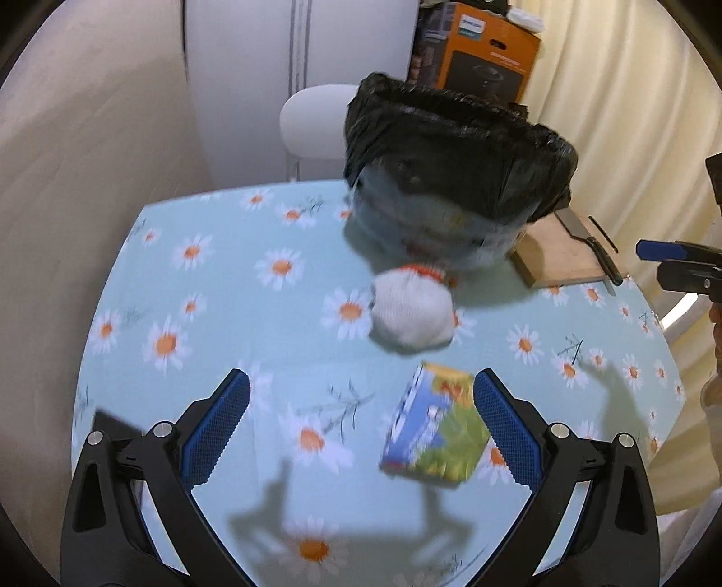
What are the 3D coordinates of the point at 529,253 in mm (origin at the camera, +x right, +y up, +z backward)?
(253, 61, -357)

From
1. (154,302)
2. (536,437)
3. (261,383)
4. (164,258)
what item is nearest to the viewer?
(536,437)

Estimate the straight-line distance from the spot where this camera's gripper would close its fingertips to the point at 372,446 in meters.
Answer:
0.119

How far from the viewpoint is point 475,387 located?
10.9 cm

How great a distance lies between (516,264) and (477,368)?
0.614 ft

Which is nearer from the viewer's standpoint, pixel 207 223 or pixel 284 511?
pixel 284 511

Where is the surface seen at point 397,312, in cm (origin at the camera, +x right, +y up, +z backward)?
(3.2, -1.5, -23.6)

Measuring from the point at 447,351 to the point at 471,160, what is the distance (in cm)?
18.1

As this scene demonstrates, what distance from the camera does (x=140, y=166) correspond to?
0.381 m

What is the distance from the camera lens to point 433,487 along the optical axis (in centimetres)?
18.5

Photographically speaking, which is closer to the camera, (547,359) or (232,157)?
(547,359)

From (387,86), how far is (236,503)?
47.1cm

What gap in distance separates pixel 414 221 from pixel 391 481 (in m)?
0.231

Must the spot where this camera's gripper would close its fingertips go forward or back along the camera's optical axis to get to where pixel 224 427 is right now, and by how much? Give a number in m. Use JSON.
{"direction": "back", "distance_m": 0.048}

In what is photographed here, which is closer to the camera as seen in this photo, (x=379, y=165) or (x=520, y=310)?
(x=379, y=165)

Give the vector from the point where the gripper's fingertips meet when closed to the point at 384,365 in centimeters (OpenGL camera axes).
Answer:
(2.3, -3.2, -12.3)

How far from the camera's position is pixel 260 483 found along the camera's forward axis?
17.5cm

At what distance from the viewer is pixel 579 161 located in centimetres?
70.0

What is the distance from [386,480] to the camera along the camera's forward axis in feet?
0.618

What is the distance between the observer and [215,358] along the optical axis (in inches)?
9.30

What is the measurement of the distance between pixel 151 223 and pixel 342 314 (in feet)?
1.153

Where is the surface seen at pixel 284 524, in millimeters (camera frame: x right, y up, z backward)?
(-59, -181, -156)

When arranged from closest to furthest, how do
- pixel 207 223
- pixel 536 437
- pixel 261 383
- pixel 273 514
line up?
pixel 536 437, pixel 273 514, pixel 261 383, pixel 207 223

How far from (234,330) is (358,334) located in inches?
4.92

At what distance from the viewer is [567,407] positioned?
23.2cm

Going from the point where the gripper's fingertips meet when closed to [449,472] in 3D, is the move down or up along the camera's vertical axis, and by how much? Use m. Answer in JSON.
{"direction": "down", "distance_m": 0.096}

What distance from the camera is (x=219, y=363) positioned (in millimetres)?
234
